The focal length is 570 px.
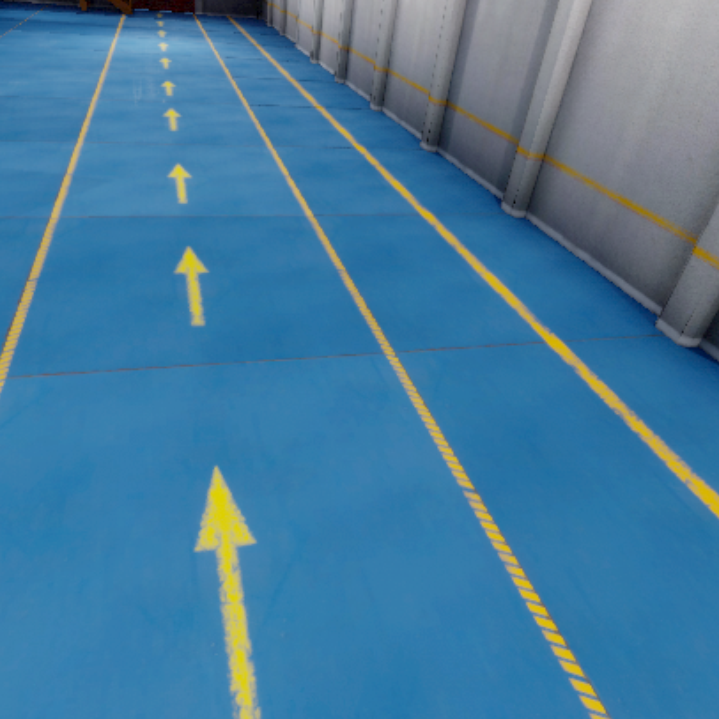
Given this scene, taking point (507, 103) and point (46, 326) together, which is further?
point (507, 103)

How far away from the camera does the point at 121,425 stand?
15.6 feet

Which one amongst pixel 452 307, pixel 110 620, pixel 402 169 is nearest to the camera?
pixel 110 620

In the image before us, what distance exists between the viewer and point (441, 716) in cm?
322

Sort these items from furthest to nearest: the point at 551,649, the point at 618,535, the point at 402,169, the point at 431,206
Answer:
the point at 402,169 > the point at 431,206 > the point at 618,535 > the point at 551,649

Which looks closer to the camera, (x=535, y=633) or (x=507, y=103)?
(x=535, y=633)

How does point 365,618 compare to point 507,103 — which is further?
point 507,103

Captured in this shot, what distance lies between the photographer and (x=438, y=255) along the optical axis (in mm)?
8569

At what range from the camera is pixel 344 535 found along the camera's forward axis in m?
4.16

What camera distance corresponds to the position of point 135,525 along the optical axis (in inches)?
156

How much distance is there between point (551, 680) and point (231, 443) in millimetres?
2889

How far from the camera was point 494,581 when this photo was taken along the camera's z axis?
402 cm

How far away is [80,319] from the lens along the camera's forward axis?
237 inches

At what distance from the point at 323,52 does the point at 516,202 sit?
15.3 m

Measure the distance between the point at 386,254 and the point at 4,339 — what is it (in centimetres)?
511

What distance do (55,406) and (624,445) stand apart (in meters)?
5.22

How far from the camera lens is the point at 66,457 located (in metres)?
4.39

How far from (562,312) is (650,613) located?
4.28 meters

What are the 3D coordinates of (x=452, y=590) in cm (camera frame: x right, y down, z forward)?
(62, 160, 391)

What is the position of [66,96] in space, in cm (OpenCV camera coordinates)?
(-757, -674, 1422)

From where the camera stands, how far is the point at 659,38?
297 inches

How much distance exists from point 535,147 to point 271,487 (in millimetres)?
7765

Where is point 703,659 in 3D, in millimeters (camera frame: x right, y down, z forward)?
(2193, 1936, 3771)
